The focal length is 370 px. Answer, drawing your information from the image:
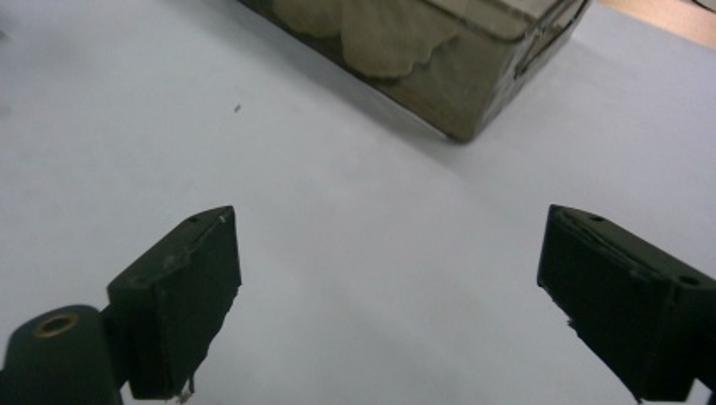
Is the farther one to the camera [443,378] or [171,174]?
[171,174]

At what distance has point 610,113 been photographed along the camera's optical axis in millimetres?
242

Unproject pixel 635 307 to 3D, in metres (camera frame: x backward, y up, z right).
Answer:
(-0.067, -0.019, 0.051)

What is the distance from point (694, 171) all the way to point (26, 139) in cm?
41.2

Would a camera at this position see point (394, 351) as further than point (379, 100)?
No

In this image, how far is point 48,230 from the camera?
0.198m

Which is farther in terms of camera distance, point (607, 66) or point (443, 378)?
point (607, 66)

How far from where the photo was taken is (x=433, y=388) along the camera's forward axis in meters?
0.163

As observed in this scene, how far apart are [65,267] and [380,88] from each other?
206 millimetres

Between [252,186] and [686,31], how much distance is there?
383 millimetres

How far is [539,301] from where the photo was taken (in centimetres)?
18.3

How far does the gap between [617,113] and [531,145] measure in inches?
2.76

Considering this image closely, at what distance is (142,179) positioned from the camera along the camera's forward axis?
21.4cm

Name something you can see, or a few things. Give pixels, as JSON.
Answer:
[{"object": "wire basket", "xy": [473, 76]}]

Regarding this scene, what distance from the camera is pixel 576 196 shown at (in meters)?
0.212

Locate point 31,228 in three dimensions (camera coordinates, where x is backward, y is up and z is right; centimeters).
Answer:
(-19.9, -1.5, -17.8)

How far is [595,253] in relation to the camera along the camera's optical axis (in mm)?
75

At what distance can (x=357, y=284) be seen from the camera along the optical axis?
185 millimetres
